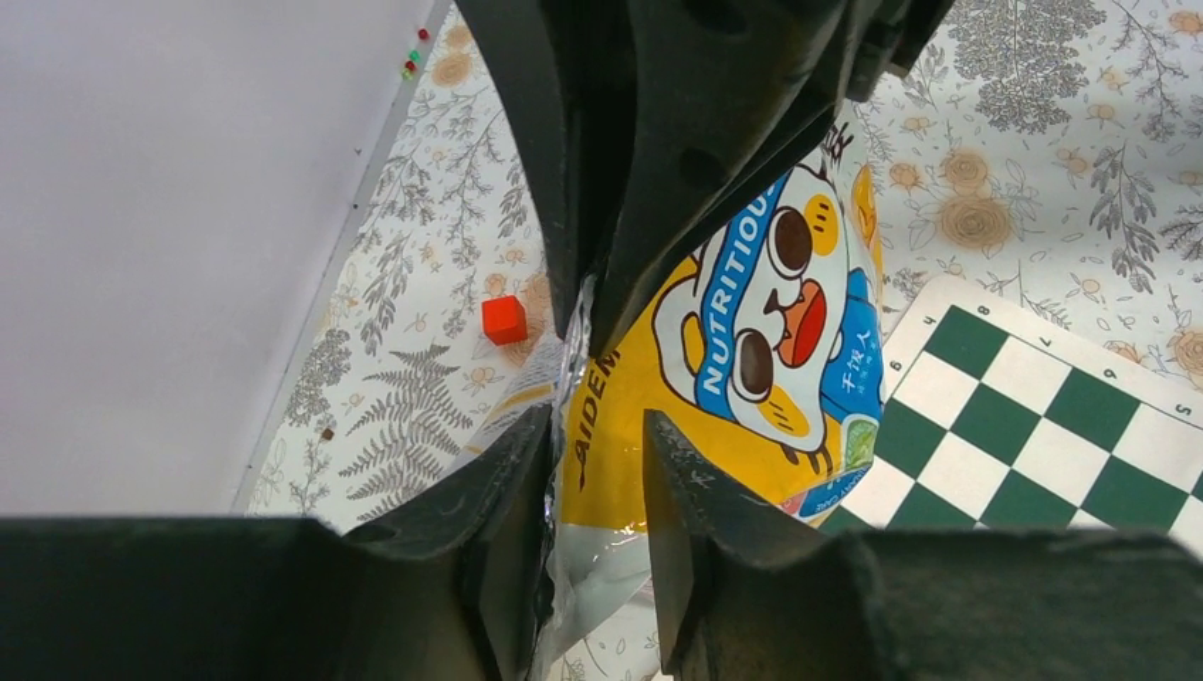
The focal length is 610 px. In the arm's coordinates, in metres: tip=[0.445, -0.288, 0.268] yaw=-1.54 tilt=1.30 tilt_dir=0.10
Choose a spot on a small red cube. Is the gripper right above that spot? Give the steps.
Small red cube: pixel (502, 311)
Going straight down, the gripper lands at: (603, 432)
Offset right in the image ≈ -0.123 m
Offset up in the image ≈ 0.153 m
Image right, in the arm's axes = (cos(yaw), sin(yaw)) = (cos(-1.54), sin(-1.54)) = (0.031, -1.000)
Image up, in the arm's axes = (-sin(yaw), cos(yaw)) = (1.000, 0.031)
Move = offset right · image right + offset up · image up = -0.123 · (0.031, -1.000) + 0.153 · (1.000, 0.031) = (0.149, 0.128) m
New position = tip + move = (0.445, -0.288) + (0.149, 0.128) = (0.594, -0.160) m
Distance to move = √(0.149² + 0.128²) = 0.196 m
Lined up (within 0.02 m)? 0.196 ≥ 0.02, so no
